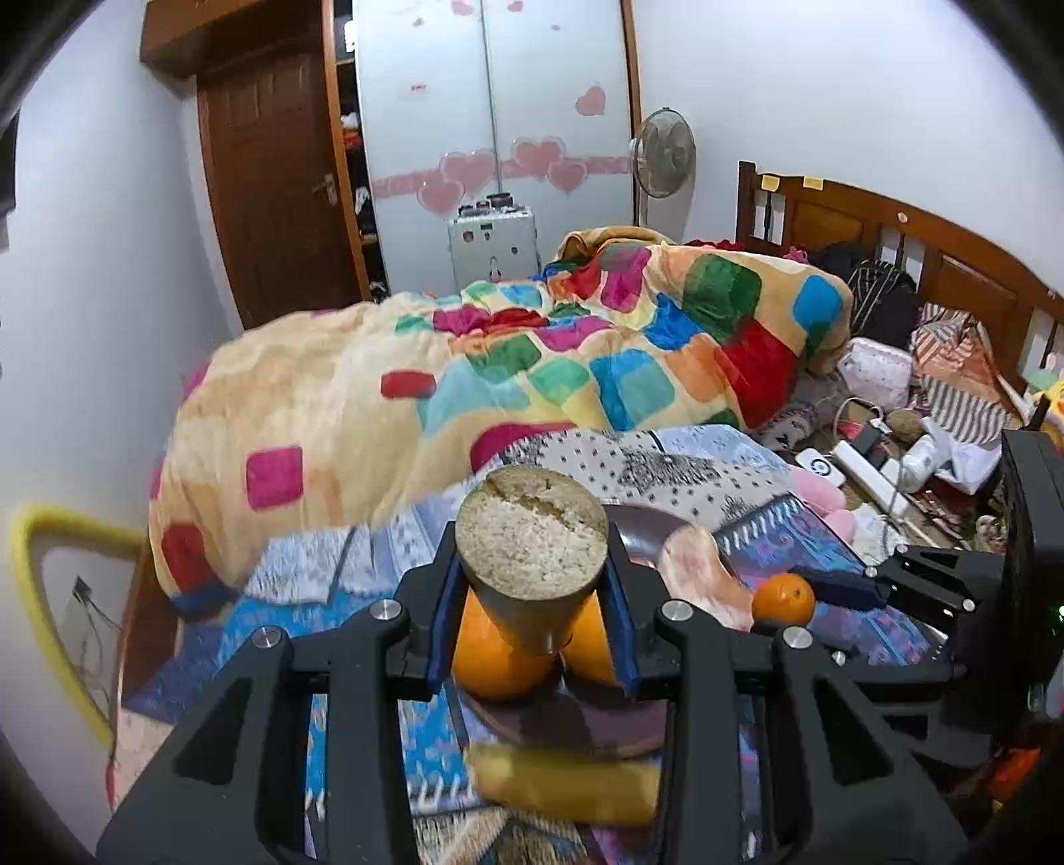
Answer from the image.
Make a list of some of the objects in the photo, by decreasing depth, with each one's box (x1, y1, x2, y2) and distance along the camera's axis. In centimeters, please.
- brown wooden door: [199, 45, 360, 327], 164.6 cm
- white suitcase: [449, 193, 541, 291], 152.4 cm
- electric fan: [631, 108, 696, 224], 135.7 cm
- colorful patchwork blanket: [149, 229, 852, 615], 50.8 cm
- dark round plate: [462, 504, 689, 757], 19.5 cm
- orange fruit: [452, 589, 555, 700], 18.5 cm
- orange fruit: [561, 592, 618, 686], 18.5 cm
- orange fruit: [751, 572, 816, 626], 15.1 cm

